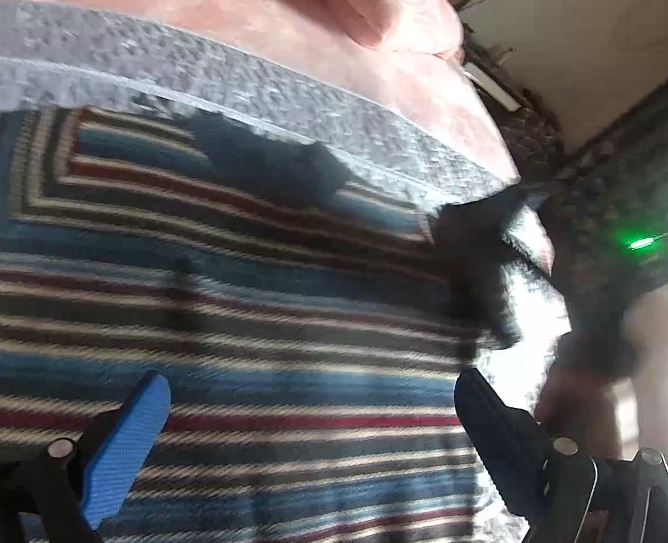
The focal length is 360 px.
* **farther of the striped knit sweater located at (208, 316) and the grey quilted bedspread located at (195, 62):** the grey quilted bedspread
* **closer: pixel (359, 314) or pixel (89, 325):** pixel (89, 325)
* **pixel (345, 2) z-depth:** 59.2 centimetres
* **pixel (126, 246) camera depth:** 24.0 centimetres
* **pixel (479, 3) depth:** 130.2 centimetres
* **distance the grey quilted bedspread located at (195, 62) to the striped knit sweater located at (208, 316):** 33.1 centimetres
* **pixel (586, 134) distance from viewpoint:** 202.7 centimetres
* **pixel (414, 525) depth (from camera):** 28.4 centimetres
